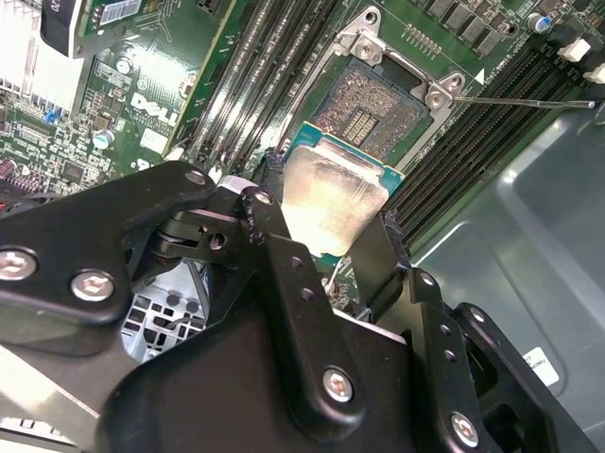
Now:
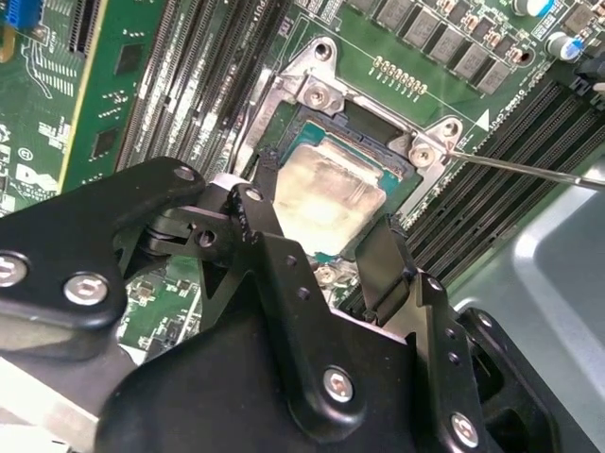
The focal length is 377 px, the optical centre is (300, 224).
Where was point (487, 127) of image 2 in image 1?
[482, 82]
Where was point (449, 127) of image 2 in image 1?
[455, 80]
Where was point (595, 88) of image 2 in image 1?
[558, 52]
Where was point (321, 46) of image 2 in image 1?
[370, 14]
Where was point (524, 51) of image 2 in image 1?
[511, 25]
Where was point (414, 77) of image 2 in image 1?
[433, 41]
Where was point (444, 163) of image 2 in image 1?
[450, 107]
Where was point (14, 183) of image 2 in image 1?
[128, 108]
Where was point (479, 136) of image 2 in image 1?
[477, 88]
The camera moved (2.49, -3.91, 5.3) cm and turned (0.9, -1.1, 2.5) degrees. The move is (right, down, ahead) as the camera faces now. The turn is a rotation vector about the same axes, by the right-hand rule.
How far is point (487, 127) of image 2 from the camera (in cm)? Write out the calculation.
In image 1: (482, 82)
Lens distortion: small
Without the rotation = (482, 82) rotated by (-0.9, 1.1, -2.5) degrees = (484, 79)
Shift in y = 79 − 127 = -48 px
Pixels from centre = 79 − 224 = -145 px
Depth = (focal length × move down − pixels from centre × move ahead) / shift = (377 × (-3.91) − (-145) × 5.3) / (-48) = (-1474.07 − (-768.5)) / (-48) = -705.57 / (-48) = 14.7 cm
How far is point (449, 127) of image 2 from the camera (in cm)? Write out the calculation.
In image 1: (455, 80)
Lens distortion: small
Without the rotation = (455, 80) rotated by (-0.9, 1.1, -2.5) degrees = (456, 79)
Shift in y = 79 − 127 = -48 px
Pixels from centre = 79 − 224 = -145 px
Depth = (focal length × move down − pixels from centre × move ahead) / shift = (377 × (-3.91) − (-145) × 5.3) / (-48) = (-1474.07 − (-768.5)) / (-48) = -705.57 / (-48) = 14.7 cm
